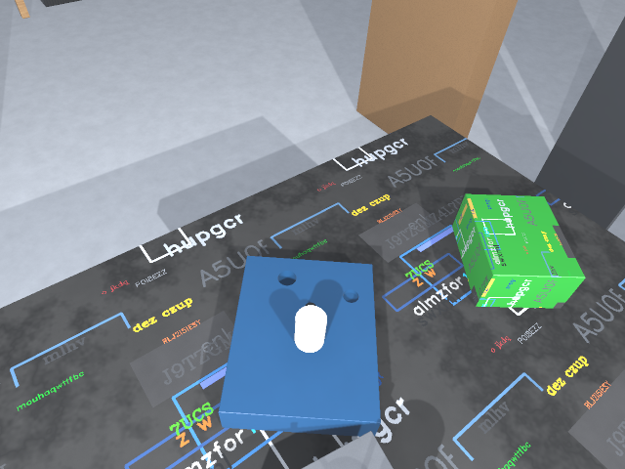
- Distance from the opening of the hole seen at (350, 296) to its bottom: 0.006 metres
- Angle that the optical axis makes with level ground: 48°
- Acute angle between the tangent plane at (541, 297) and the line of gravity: 0°
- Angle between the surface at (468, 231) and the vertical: 0°
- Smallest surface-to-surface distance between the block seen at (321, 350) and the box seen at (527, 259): 0.126 metres
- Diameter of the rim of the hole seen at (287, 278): 0.021 metres
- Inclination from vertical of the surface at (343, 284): 89°
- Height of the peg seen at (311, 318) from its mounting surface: 0.038 metres
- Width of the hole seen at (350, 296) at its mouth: 0.017 metres
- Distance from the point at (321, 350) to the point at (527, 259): 0.256 metres
